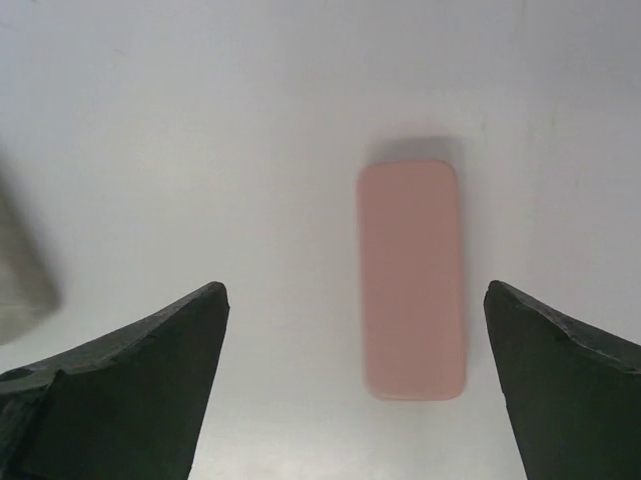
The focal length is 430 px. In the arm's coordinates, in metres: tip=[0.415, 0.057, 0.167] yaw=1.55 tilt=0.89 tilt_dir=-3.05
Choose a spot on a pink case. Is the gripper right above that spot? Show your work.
Pink case: pixel (412, 282)
Where the gripper would land: (386, 262)
Gap right in the image: about 0.018 m
Gap up in the image: about -0.013 m
Image right, in the arm's axes = (cos(yaw), sin(yaw)) = (cos(1.55), sin(1.55)) = (0.021, 1.000)
Image up, in the arm's axes = (-sin(yaw), cos(yaw)) = (-1.000, 0.021)
Move = gap right * image right + gap up * image up = 0.018 * (0.021, 1.000) + (-0.013) * (-1.000, 0.021) = (0.013, 0.018) m
Target = tip + move = (0.415, 0.057) + (0.013, 0.018) = (0.428, 0.075) m
Length of the move = sqrt(0.013^2 + 0.018^2) = 0.022 m
Lined up (within 0.02 m)? 0.022 >= 0.02, so no
